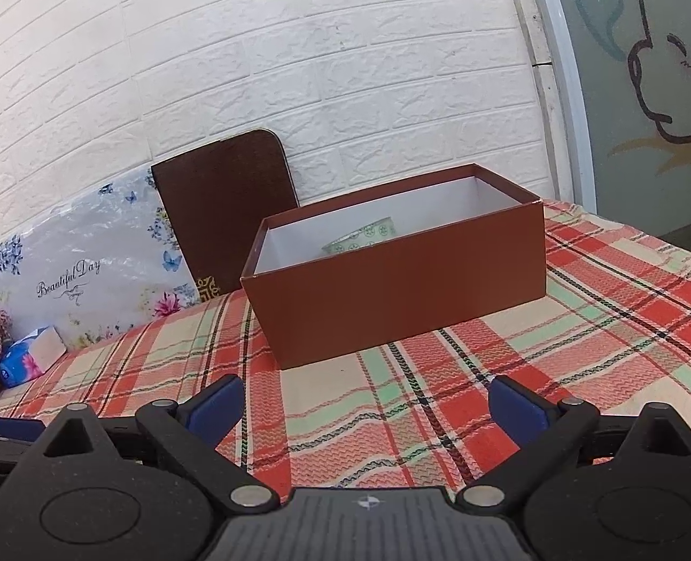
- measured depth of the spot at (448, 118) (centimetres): 63
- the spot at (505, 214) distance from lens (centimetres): 33
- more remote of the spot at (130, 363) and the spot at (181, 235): spot at (181, 235)
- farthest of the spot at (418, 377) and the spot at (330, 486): spot at (418, 377)
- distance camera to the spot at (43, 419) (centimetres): 41
